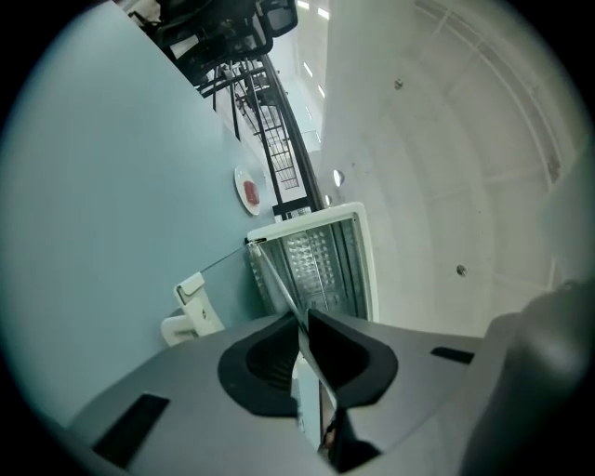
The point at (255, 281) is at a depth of 12 inches.
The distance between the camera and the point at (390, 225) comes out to 137 inches.
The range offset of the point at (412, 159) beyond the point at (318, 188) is 57 inches.
